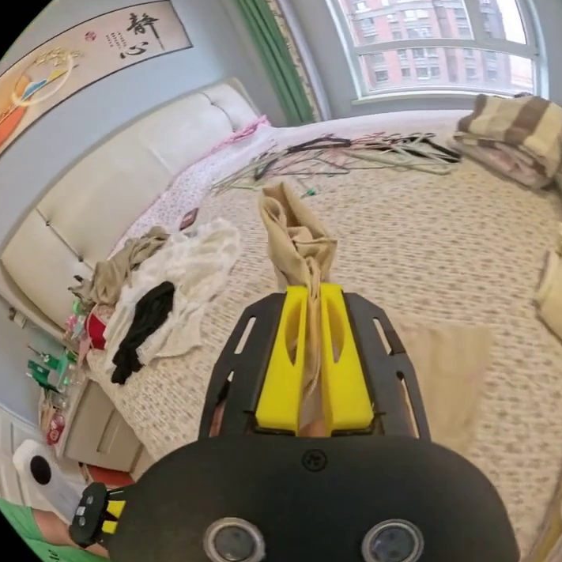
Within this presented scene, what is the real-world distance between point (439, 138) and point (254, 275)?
2.963 feet

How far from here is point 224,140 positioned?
144.1cm

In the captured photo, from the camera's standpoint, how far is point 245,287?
0.562m

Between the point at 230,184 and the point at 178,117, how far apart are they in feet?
2.503

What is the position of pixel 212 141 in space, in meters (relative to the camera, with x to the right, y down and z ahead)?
(-0.520, -0.991, 1.393)

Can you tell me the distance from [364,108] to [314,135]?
116.0cm

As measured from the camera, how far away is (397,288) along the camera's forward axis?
0.378 metres

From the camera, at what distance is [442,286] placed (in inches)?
13.16

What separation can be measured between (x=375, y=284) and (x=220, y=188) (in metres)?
1.086

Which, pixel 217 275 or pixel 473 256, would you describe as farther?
pixel 217 275

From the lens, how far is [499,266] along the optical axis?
0.291m

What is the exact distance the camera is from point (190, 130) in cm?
129.1

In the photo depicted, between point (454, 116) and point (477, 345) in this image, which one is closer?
point (477, 345)

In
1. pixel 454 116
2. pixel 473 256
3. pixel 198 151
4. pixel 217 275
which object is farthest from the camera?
pixel 198 151

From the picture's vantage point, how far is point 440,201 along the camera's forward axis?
470 millimetres

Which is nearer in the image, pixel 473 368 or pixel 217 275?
pixel 473 368

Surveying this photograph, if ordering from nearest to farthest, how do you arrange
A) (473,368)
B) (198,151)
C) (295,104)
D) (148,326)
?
(473,368) < (148,326) < (198,151) < (295,104)

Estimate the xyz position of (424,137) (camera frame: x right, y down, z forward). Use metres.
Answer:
(0.564, -0.607, 0.674)

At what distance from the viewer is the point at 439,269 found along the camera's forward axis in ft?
1.173

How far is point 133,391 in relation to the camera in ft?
1.594

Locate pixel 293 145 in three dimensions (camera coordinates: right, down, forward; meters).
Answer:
(0.052, -0.795, 1.176)

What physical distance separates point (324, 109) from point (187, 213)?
5.755 feet

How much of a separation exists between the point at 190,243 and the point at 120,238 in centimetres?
66.7
